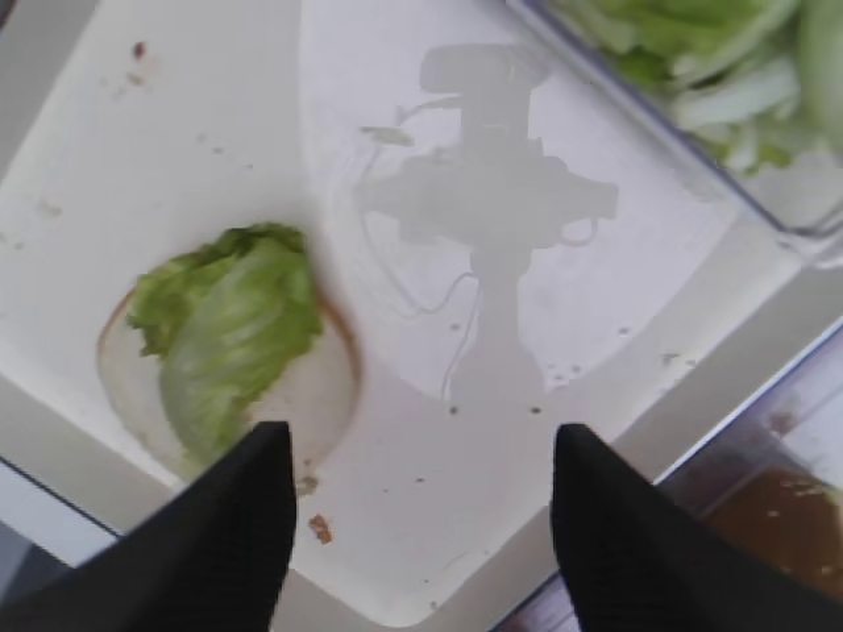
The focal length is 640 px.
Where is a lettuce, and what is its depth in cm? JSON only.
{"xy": [227, 312], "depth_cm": 20.0}
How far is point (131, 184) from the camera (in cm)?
22.6
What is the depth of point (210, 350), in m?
0.20
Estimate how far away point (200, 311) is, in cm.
20.4
